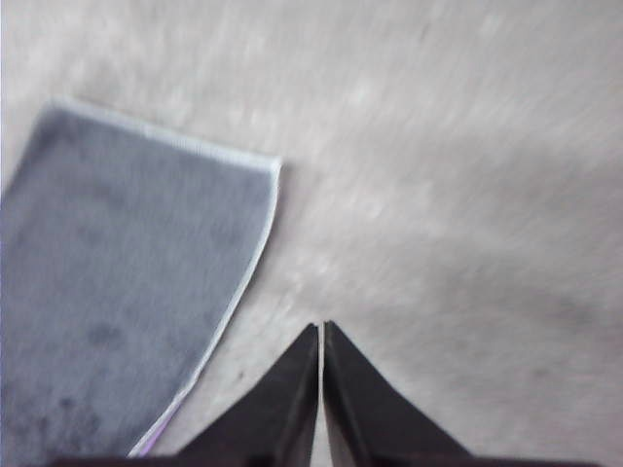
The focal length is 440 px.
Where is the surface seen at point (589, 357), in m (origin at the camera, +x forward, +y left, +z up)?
(0.196, -0.119, -0.055)

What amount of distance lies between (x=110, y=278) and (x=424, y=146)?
0.697 ft

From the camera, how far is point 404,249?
0.777ft

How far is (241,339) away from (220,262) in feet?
0.162

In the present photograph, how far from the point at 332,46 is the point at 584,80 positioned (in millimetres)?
156

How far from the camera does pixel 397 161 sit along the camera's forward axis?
0.842ft

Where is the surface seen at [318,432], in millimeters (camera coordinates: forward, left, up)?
(216, 1, -98)

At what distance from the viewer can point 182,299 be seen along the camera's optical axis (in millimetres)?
264

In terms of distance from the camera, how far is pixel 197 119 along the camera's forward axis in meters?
0.314

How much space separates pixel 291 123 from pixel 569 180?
165mm

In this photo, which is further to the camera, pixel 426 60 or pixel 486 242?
pixel 426 60

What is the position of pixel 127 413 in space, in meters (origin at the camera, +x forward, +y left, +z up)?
(0.246, 0.107, -0.101)

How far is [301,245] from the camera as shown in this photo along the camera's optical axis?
0.255 metres

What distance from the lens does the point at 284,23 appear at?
32.3cm

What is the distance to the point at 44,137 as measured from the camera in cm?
35.0

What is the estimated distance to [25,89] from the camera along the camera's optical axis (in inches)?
15.07

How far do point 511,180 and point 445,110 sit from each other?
0.058 meters

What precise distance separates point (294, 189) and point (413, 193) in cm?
7.2

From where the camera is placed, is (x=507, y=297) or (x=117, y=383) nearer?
(x=507, y=297)

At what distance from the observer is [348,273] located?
0.241 metres

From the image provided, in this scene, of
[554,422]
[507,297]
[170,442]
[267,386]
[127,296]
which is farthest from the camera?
[127,296]

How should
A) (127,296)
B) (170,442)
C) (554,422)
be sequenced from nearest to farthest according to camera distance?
1. (554,422)
2. (170,442)
3. (127,296)

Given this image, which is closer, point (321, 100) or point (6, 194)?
point (321, 100)
